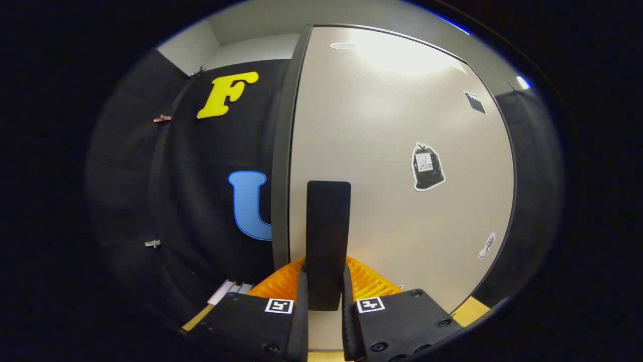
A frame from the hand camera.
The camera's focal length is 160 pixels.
<question>i need the depth for the surface at (340,111)
Answer in centimetres. Round it. Format: JSON</question>
<answer>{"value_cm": 17}</answer>
<question>Estimate depth: the pale shoe cabinet door at (402,166). Answer in centimetres. Round it. Format: JSON</question>
<answer>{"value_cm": 16}</answer>
<question>depth from camera for the surface at (385,120)
Answer in centimetres. Round it. Format: JSON</question>
<answer>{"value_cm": 16}</answer>
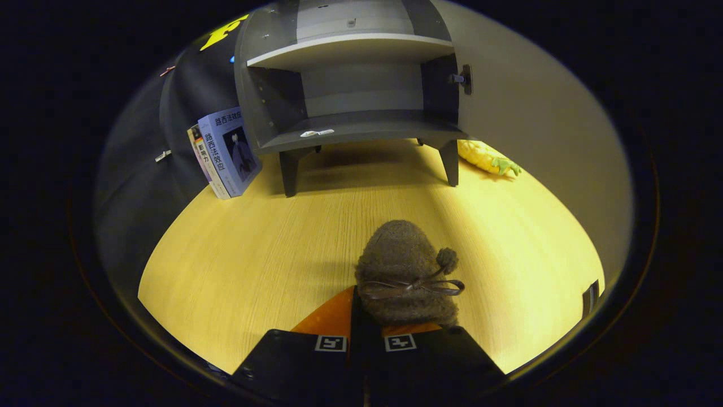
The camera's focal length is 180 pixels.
<question>i need the depth for the surface at (251,224)
Answer in centimetres. Round it. Format: JSON</question>
<answer>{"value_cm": 31}</answer>
<question>Estimate depth: the wooden tabletop at (237,260). Answer in centimetres. Round it. Format: JSON</question>
<answer>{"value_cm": 23}</answer>
<question>depth from camera for the shoe cabinet at (350,85)
Answer in centimetres. Round it. Format: JSON</question>
<answer>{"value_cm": 41}</answer>
